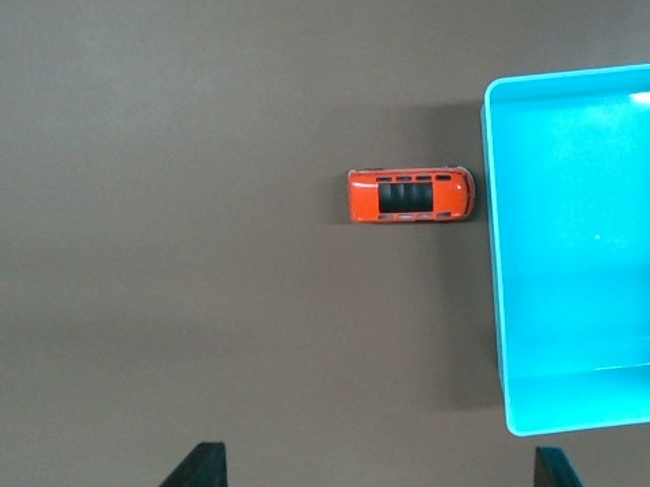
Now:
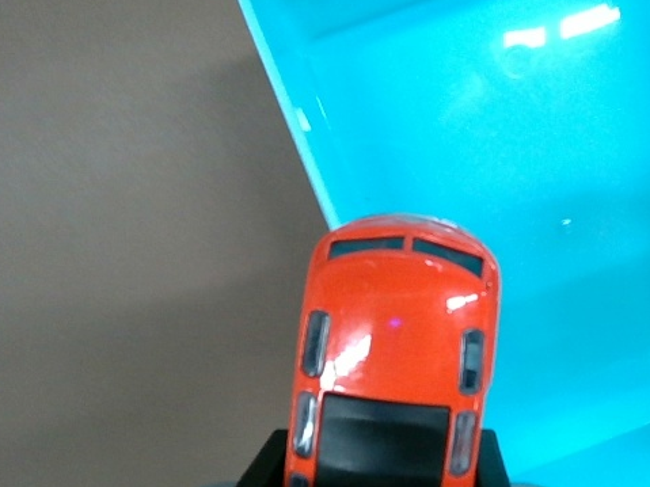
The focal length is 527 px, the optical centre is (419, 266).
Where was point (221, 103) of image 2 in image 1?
[428, 125]
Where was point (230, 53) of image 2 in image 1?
[441, 100]
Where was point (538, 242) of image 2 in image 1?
[578, 243]
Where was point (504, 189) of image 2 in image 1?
[567, 209]
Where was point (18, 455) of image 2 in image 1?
[260, 288]
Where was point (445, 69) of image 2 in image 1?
[552, 136]
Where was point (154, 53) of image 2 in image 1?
[401, 91]
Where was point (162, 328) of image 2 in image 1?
[359, 238]
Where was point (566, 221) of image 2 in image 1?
[597, 236]
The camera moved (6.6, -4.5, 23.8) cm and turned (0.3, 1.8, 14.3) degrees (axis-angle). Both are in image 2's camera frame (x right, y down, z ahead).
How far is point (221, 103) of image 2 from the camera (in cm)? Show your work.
In image 1: (428, 125)
Lens distortion: small
Without the rotation = (428, 125) rotated by (-0.3, -1.8, -14.3) degrees = (377, 132)
Shift in x = 377 - 221 = 156 px
Pixels from centre = 377 - 419 = -42 px
Depth = (focal length × move right - pixels from centre × move ahead) / shift = (527 × 6.6 - (-42) × 23.8) / 156 = (3478.2 - (-999.6)) / 156 = 4477.8 / 156 = 28.7 cm
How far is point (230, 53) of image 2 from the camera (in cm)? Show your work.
In image 1: (441, 100)
Lens distortion: small
Without the rotation = (441, 100) rotated by (-0.3, -1.8, -14.3) degrees = (383, 105)
Shift in x = 383 - 230 = 153 px
Pixels from centre = 383 - 419 = -36 px
Depth = (focal length × move right - pixels from centre × move ahead) / shift = (527 × 6.6 - (-36) × 23.8) / 153 = (3478.2 - (-856.8)) / 153 = 4335 / 153 = 28.3 cm
